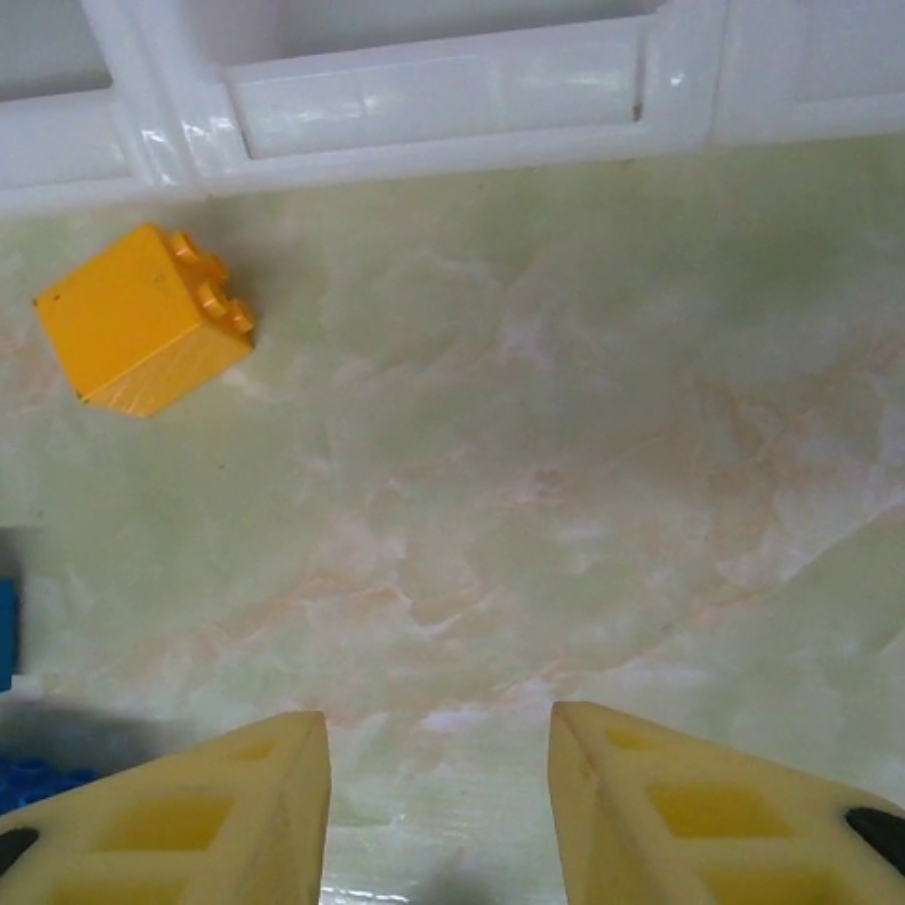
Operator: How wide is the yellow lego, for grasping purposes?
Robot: ~0.05 metres
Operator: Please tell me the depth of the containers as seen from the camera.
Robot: ~0.16 metres
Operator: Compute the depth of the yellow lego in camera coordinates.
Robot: ~0.18 metres
